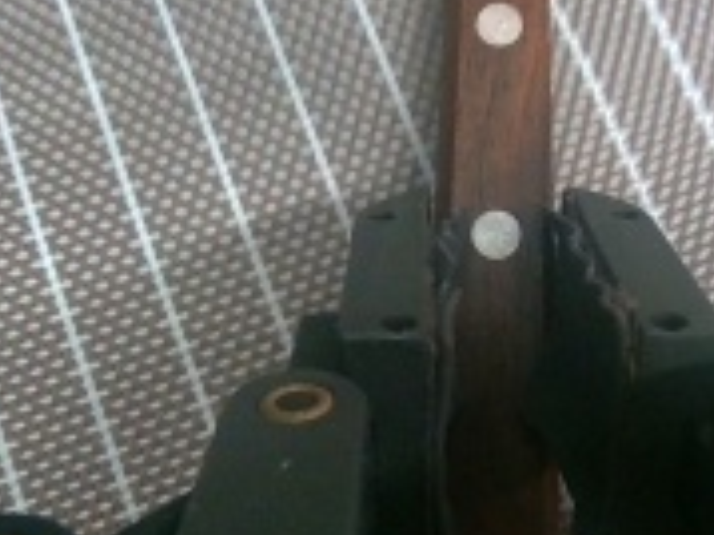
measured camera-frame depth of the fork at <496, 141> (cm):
9
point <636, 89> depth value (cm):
12
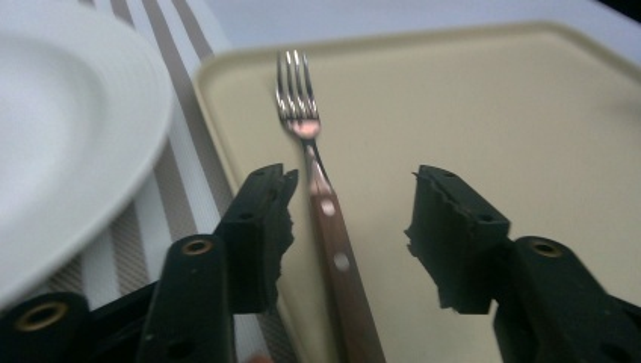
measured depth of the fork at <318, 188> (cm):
17
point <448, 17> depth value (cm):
34
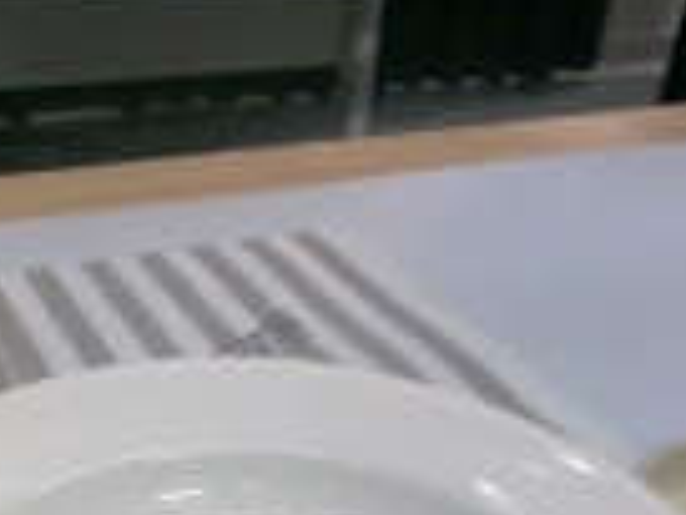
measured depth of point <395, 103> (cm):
246
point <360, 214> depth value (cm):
48
